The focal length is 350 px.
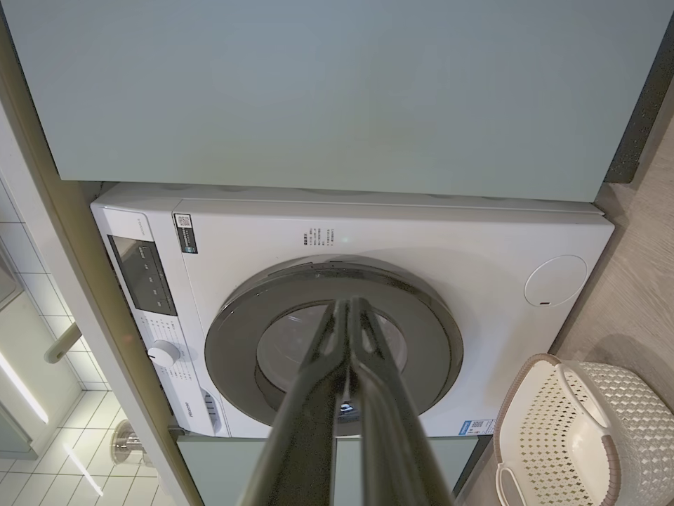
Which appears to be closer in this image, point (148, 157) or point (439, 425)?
point (148, 157)

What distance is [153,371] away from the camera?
0.77 meters

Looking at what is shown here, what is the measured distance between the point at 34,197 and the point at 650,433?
0.89 meters

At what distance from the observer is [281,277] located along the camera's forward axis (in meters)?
0.54

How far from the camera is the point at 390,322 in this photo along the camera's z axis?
602 mm

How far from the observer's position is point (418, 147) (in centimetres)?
46.8

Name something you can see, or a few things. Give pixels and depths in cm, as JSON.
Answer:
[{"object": "door", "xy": [227, 336], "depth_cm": 61.6}]

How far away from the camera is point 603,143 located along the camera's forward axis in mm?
468

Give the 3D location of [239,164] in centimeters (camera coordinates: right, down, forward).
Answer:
(-13.6, -12.2, 47.8)

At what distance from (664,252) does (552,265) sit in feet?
0.49

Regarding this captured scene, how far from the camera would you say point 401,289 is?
0.54 meters

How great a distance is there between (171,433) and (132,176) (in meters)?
0.70

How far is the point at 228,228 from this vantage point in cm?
52.1

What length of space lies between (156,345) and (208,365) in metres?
0.12

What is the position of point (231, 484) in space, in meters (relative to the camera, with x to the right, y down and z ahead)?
(-0.305, 0.670, 0.980)

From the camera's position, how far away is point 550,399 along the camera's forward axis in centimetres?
60.9

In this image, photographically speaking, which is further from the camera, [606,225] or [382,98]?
[606,225]

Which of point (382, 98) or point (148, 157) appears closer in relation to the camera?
point (382, 98)
